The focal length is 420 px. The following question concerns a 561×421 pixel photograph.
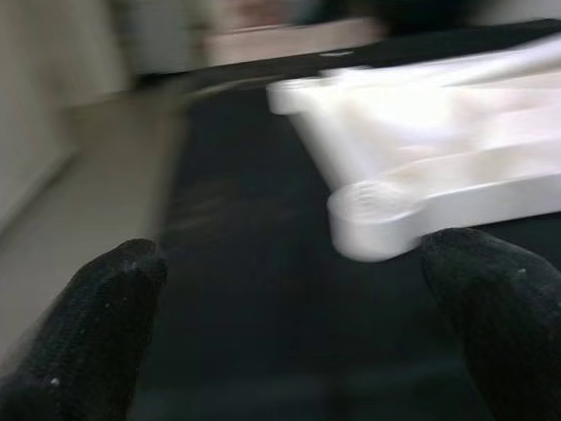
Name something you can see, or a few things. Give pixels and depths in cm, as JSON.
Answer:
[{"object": "empty corner socket", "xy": [376, 215], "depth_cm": 26.6}]

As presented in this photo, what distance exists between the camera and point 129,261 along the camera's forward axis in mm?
82

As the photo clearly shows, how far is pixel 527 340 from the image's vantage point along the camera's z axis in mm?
67

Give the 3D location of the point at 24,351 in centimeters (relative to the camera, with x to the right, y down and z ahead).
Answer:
(-3.7, 2.0, 5.9)

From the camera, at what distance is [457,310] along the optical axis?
84 millimetres

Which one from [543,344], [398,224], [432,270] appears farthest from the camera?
[398,224]

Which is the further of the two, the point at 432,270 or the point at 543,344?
the point at 432,270

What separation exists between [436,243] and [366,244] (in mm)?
181

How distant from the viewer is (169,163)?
0.466m

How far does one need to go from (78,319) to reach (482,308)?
0.069m

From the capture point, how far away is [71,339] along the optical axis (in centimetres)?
6.3

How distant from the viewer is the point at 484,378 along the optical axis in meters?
0.078

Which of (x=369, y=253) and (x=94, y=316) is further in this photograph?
(x=369, y=253)

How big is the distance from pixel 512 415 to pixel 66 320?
7.5cm

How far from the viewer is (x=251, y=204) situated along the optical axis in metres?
0.373

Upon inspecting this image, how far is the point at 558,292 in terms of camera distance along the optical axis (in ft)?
0.214

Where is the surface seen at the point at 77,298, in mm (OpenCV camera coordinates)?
(-34, 15, 70)

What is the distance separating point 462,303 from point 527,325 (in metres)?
0.015
